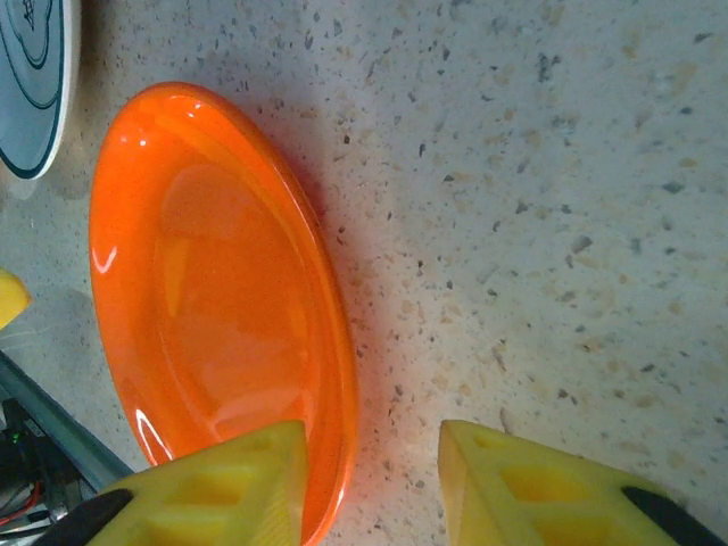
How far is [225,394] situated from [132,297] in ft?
0.21

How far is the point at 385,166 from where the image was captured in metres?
0.10

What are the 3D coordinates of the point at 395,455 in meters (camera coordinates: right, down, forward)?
(0.008, 0.047, 0.116)

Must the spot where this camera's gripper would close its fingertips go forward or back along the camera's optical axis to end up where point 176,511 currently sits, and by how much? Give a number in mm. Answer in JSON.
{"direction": "back", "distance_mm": 35}

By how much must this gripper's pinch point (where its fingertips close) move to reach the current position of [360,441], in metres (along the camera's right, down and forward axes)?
(-0.003, 0.011, 0.031)

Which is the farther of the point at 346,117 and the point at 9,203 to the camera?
the point at 9,203

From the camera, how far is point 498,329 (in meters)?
0.09

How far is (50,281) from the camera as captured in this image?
0.990 feet

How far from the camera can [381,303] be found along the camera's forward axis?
0.11m

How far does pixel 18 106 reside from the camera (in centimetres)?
25.0

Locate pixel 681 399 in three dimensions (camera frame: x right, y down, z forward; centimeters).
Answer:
(5.1, 2.0, 7.1)

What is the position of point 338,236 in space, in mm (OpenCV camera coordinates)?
(-7, -11, 116)

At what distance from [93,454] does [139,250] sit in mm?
210

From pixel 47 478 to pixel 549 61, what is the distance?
474 millimetres

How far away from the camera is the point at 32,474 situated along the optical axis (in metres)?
0.38

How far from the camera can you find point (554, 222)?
0.262 feet

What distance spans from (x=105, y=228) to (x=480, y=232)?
156 millimetres

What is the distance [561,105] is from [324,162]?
0.06 metres

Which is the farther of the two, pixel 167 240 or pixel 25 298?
pixel 25 298

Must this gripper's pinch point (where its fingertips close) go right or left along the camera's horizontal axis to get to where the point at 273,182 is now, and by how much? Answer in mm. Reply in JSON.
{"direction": "left", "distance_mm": 22}

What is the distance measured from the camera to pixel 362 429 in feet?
0.40

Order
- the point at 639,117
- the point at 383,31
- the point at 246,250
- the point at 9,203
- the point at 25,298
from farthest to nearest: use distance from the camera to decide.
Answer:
the point at 9,203 > the point at 25,298 > the point at 246,250 > the point at 383,31 > the point at 639,117

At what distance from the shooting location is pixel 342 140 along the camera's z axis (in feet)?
0.36

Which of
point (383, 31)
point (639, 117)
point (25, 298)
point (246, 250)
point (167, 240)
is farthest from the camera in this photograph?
point (25, 298)

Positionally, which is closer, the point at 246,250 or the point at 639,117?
the point at 639,117

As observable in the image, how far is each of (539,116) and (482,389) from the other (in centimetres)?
5.5

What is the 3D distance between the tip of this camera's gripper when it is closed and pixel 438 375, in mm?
22
